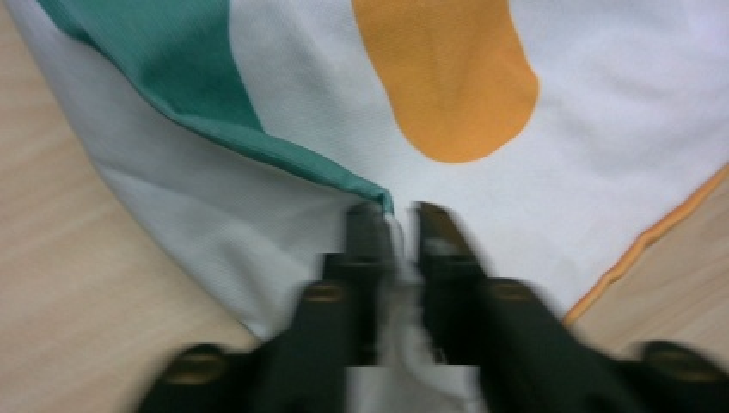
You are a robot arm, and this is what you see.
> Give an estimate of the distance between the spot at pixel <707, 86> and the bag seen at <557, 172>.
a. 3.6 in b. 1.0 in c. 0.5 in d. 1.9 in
a.
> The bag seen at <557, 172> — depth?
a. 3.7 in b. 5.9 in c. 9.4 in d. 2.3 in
b.
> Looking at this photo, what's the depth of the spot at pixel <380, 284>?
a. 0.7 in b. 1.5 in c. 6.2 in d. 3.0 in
d.
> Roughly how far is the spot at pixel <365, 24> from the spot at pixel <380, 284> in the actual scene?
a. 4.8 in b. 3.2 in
a.
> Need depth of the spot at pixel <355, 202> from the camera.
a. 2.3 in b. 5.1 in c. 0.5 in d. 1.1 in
b.
